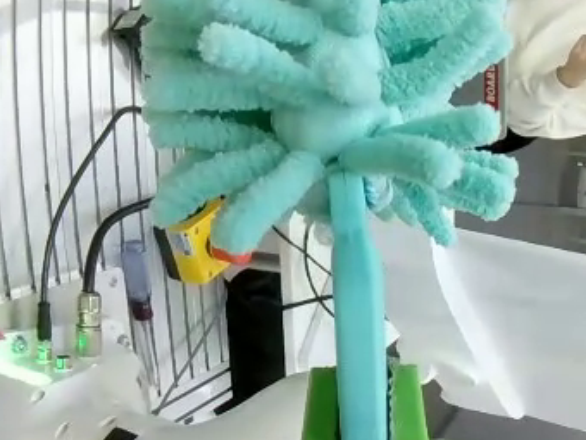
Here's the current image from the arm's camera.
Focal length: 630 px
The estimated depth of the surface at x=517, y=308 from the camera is 59 cm.
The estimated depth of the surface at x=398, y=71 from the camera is 13 cm.
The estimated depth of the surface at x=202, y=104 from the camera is 13 cm.
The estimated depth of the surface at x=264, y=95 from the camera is 13 cm.
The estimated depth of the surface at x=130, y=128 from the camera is 65 cm.
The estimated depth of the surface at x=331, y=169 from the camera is 13 cm.
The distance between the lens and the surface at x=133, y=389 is 55 cm.
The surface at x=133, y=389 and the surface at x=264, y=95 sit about 49 cm from each other.
